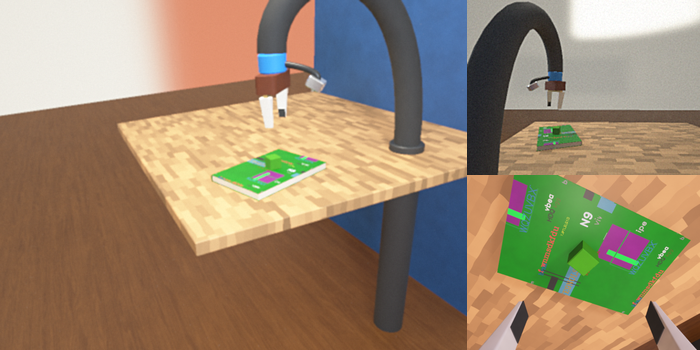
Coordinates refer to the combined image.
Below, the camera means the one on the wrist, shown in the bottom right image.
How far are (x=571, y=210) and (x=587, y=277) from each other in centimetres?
10.6

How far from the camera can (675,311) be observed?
0.300 metres

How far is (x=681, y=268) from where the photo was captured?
0.821 feet

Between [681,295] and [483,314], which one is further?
[483,314]

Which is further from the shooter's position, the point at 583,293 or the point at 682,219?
the point at 583,293

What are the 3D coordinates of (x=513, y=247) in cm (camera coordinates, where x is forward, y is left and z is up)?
(21.4, 9.9, 2.2)

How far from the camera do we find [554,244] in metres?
0.211

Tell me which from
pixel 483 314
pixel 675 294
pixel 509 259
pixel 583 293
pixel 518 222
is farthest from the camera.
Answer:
pixel 483 314

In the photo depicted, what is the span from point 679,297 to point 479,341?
1.466 ft

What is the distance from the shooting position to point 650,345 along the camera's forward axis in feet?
4.504

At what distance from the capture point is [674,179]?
186 millimetres

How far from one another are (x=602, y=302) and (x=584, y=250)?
123mm

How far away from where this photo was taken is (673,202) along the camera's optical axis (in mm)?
199

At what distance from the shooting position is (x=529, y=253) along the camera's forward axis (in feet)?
0.716

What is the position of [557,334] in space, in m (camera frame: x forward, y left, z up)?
(0.338, 0.060, -0.161)

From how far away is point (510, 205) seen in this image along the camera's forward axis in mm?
186

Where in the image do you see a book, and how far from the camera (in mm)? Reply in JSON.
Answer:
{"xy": [594, 220], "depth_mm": 194}

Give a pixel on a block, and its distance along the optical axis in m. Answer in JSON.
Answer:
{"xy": [583, 258], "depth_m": 0.189}

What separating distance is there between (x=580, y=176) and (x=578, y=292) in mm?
172
